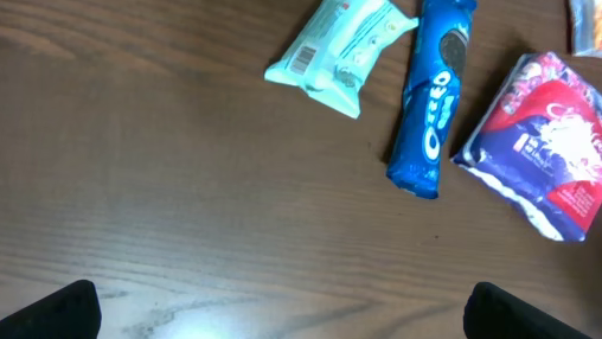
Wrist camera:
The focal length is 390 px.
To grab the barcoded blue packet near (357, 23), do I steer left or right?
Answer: right
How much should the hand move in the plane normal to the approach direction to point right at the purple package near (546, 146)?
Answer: right: 0.228 m / down: 0.056 m
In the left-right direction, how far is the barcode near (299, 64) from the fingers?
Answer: right: 0.015 m
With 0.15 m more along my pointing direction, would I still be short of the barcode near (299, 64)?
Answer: yes
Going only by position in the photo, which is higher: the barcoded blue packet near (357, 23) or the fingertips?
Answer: the barcoded blue packet near (357, 23)
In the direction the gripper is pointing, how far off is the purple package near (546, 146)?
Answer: 0.231 m
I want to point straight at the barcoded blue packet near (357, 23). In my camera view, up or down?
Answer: up
